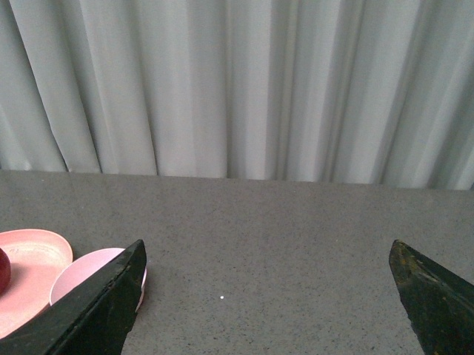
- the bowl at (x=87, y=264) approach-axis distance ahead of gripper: 24 cm
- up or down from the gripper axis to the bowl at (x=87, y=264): down
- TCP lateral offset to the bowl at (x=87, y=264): 23 cm to the left
